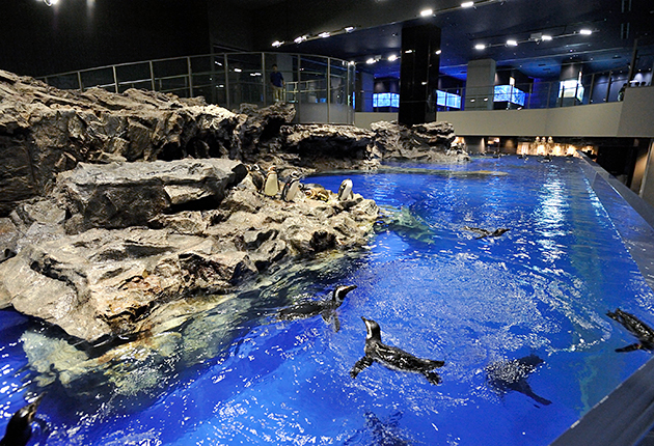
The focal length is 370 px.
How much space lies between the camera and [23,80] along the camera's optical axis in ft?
21.3

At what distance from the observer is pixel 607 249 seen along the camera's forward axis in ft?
16.0

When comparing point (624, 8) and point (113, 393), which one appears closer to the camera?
point (113, 393)

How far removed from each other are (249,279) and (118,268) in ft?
4.14

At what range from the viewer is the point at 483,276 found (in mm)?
4164

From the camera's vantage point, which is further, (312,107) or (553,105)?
(553,105)

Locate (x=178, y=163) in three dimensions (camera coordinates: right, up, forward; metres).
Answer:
(-2.08, 0.83, 5.18)

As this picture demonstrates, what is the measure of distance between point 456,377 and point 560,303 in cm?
170

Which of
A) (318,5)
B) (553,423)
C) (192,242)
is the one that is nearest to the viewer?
(553,423)

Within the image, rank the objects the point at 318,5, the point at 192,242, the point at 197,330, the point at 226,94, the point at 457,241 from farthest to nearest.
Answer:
the point at 318,5 > the point at 226,94 > the point at 457,241 > the point at 192,242 > the point at 197,330

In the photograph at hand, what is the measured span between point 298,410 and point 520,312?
2254 mm

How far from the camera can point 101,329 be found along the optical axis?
9.61 feet

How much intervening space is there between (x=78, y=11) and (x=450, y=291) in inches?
580

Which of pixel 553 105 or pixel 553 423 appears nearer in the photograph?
pixel 553 423

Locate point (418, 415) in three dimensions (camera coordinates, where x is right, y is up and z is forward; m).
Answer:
(0.54, -1.13, 2.18)

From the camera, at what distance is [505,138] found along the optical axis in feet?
68.4

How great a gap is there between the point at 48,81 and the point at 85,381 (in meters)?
11.8

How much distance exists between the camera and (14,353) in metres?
2.79

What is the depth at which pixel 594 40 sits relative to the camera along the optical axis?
54.3 ft

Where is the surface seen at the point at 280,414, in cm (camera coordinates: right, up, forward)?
(-28, -114, 222)

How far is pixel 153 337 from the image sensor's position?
2.96 meters

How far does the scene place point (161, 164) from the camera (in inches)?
204

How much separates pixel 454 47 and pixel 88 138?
1820cm
